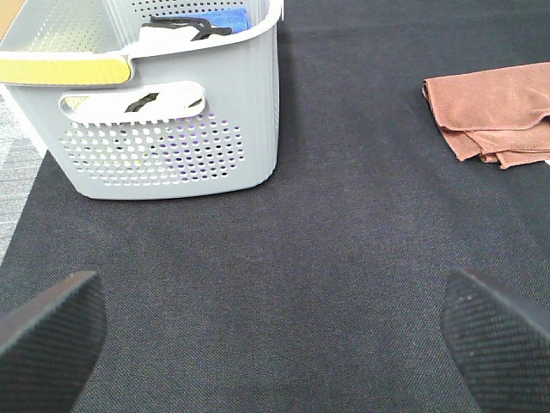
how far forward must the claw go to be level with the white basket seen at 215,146 approx. 28.0cm
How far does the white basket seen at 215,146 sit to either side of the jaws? 5.0cm to the left
